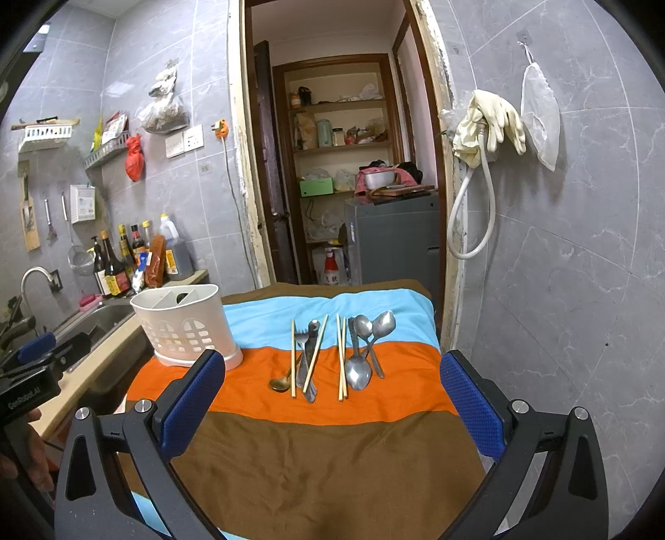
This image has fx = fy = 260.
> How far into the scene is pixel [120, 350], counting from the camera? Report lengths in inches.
about 17.6 in
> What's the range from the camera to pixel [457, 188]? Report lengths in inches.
about 30.2 in
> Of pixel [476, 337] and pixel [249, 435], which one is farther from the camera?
pixel [476, 337]
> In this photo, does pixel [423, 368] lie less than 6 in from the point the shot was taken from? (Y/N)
N
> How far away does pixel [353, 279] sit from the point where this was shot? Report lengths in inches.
about 62.4 in
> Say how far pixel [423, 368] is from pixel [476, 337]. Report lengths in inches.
about 31.5 in
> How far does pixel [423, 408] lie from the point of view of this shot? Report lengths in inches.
about 10.4 in
